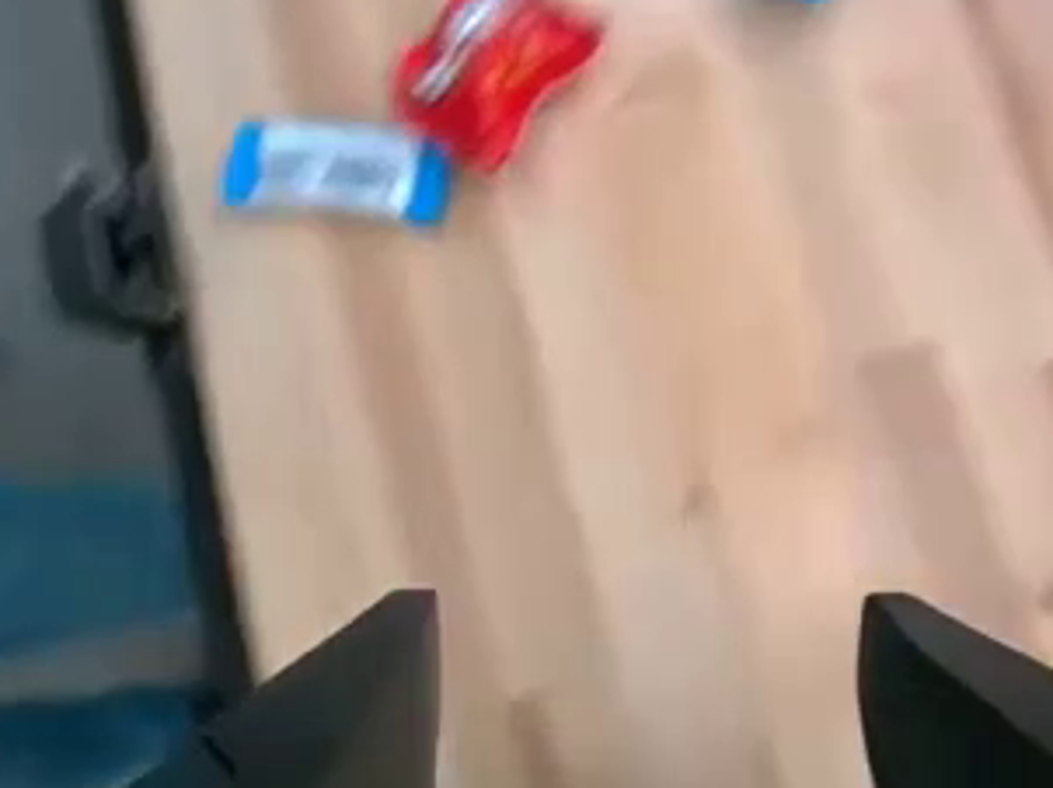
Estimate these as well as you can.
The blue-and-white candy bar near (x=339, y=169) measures three centimetres across.
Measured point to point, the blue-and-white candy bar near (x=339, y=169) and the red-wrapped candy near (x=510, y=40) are eight centimetres apart.
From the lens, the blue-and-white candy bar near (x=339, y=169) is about forty-four centimetres away.
